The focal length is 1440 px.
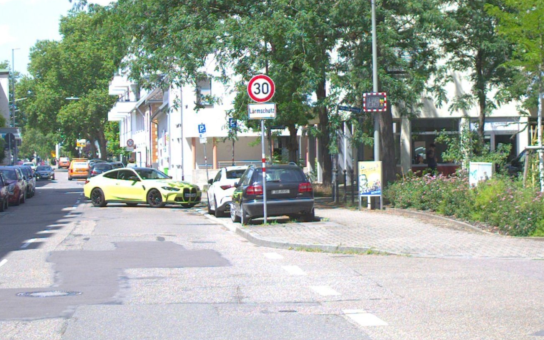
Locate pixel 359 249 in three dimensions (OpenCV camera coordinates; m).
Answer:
(1.45, 1.30, 23.72)

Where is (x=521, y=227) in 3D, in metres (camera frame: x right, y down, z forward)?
(4.47, 1.04, 25.92)

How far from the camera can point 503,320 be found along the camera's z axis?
542 inches

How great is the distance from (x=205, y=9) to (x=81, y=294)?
27.5 metres

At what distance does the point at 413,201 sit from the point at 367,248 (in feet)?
44.0

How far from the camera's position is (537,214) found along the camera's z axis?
25.7 metres

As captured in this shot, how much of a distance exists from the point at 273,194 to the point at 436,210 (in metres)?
4.00

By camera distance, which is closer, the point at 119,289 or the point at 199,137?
the point at 119,289

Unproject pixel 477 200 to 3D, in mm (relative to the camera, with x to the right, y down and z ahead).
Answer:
(4342, 647, 30571)

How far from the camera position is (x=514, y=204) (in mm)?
27977

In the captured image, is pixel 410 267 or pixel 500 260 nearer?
pixel 410 267

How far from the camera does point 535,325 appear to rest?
13.3m

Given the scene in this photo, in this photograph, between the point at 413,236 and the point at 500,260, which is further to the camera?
the point at 413,236

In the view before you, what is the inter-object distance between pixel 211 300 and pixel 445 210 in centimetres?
1822

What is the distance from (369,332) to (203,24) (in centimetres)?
3127

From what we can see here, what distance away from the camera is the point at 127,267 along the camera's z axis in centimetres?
2089

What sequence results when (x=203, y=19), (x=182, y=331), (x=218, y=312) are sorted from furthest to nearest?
(x=203, y=19) > (x=218, y=312) > (x=182, y=331)

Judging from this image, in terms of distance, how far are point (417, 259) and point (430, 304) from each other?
684 cm

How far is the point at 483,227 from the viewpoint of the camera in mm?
27669

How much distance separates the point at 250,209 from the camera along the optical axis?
35744 millimetres

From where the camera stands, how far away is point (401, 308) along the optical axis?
48.8 feet

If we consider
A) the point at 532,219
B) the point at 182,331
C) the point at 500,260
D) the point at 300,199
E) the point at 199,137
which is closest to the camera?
the point at 182,331

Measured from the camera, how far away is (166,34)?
47.4 m
